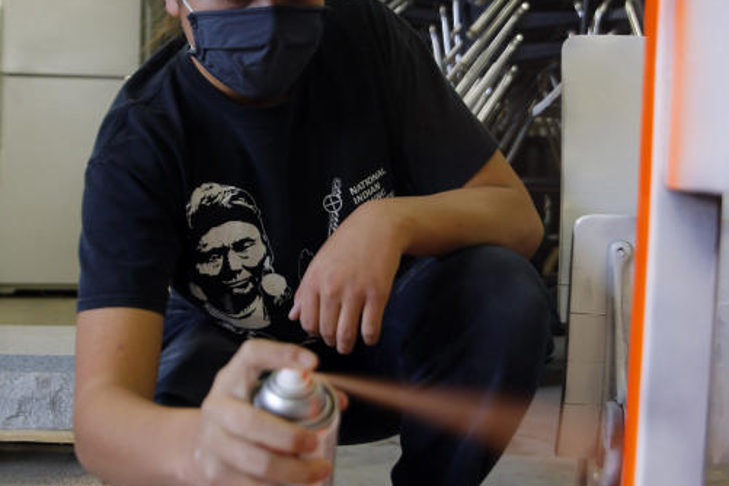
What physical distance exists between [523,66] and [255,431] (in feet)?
9.00

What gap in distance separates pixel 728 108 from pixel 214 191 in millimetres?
828

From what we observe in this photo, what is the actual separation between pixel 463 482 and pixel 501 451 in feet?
0.25

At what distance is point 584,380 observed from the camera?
49.9 inches

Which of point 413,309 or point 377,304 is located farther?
point 413,309

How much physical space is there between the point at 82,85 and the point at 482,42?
148 inches

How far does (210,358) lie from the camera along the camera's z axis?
1.23 metres

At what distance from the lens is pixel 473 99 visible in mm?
2942

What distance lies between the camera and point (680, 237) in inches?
26.0

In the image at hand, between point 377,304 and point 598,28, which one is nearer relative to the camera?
point 377,304

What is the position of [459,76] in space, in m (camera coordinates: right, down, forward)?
(0.35, -0.62, 3.12)

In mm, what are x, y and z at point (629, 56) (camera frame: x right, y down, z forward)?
(505, -357, 1589)

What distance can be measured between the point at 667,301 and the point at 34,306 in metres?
5.34

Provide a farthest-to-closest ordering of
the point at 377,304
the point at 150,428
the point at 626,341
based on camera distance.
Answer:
the point at 626,341 > the point at 377,304 > the point at 150,428

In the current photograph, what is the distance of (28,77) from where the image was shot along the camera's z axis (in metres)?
5.79

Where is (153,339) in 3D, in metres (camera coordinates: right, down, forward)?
(-0.26, 0.12, 1.04)

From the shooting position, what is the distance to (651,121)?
26.2 inches

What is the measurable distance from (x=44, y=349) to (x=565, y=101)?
5.15ft

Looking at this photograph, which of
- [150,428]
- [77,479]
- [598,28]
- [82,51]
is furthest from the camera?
[82,51]

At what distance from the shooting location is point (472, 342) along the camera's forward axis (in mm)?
1187

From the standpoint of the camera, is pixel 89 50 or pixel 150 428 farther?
pixel 89 50

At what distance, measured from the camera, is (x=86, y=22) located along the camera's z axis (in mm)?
5808

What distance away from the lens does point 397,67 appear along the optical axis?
53.0 inches
